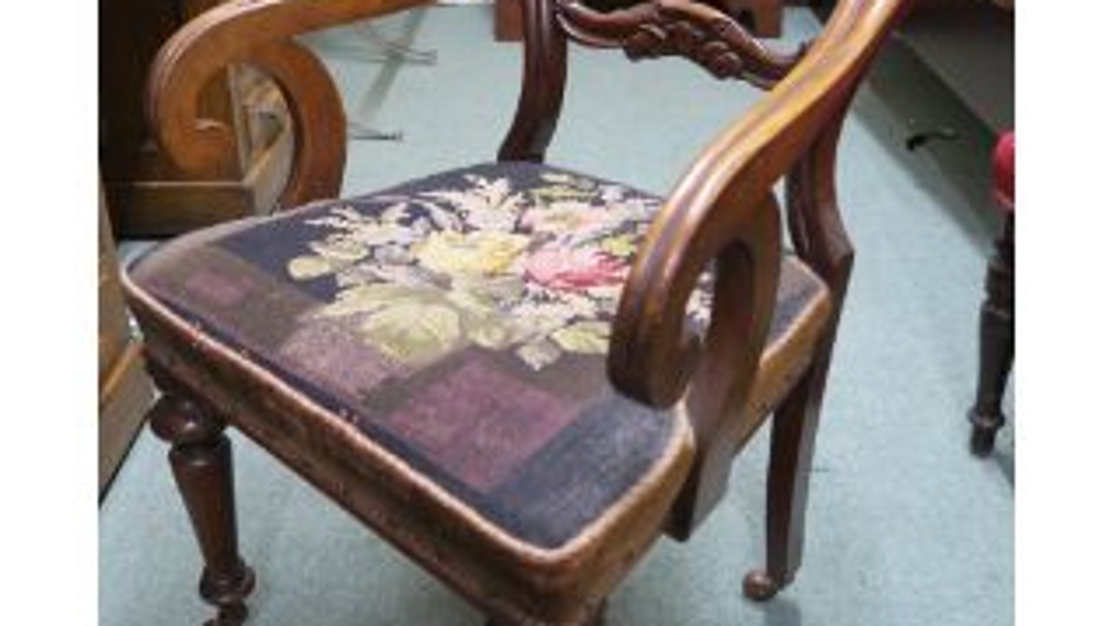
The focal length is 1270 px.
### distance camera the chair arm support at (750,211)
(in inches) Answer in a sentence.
The chair arm support at (750,211) lies at roughly 31.9 inches from the camera.

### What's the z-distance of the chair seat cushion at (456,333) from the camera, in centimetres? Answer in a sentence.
The camera is separated from the chair seat cushion at (456,333) by 96.9 centimetres.

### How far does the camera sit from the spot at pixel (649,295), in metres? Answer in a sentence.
The distance between the lens and the spot at pixel (649,295) is 0.738 metres.

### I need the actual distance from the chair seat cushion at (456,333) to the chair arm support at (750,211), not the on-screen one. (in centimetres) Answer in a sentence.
The chair seat cushion at (456,333) and the chair arm support at (750,211) are 26.8 centimetres apart.

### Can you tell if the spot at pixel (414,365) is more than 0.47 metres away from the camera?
yep

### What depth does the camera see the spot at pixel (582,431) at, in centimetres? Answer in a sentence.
The camera sees the spot at pixel (582,431) at a depth of 87.8 centimetres.

